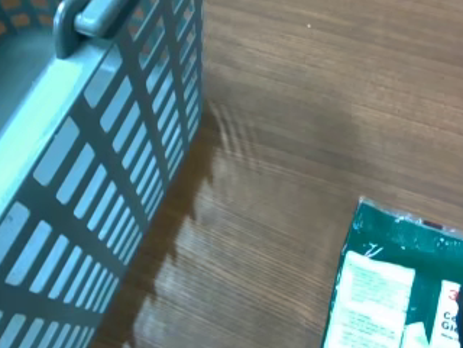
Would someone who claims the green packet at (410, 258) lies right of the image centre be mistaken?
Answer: no
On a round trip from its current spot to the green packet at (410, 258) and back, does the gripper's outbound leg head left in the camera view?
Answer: no
